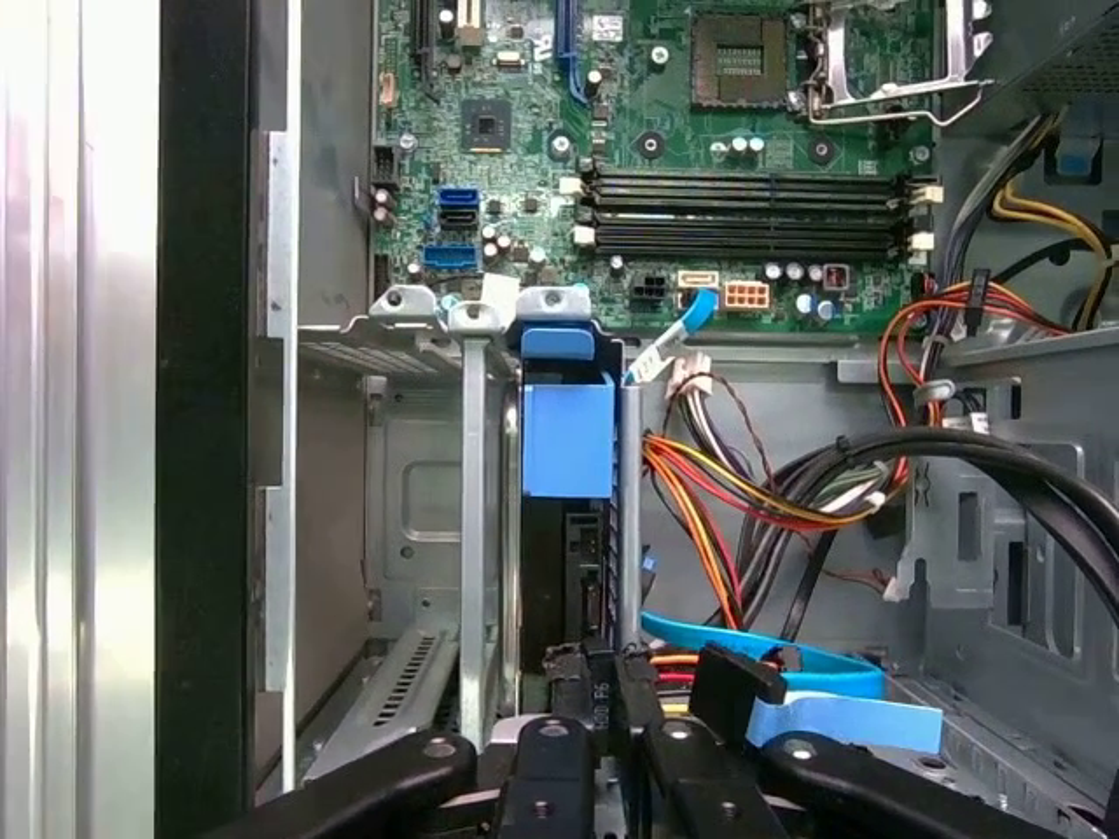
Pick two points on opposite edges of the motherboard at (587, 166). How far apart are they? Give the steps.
True size: about 24.2 cm
Edge pixels: (373, 166), (932, 166)
Size in the image = 932 - 373 = 559 px
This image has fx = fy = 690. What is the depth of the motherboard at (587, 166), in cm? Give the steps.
Distance from the camera = focal length * true size / size in the image = 690 * 24.2 / 559 = 29.9 cm
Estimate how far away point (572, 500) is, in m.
0.16
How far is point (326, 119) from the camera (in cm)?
24.1
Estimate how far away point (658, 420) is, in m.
0.31
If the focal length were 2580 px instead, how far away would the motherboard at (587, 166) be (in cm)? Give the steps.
Distance from the camera = focal length * true size / size in the image = 2580 * 24.2 / 559 = 111.7 cm
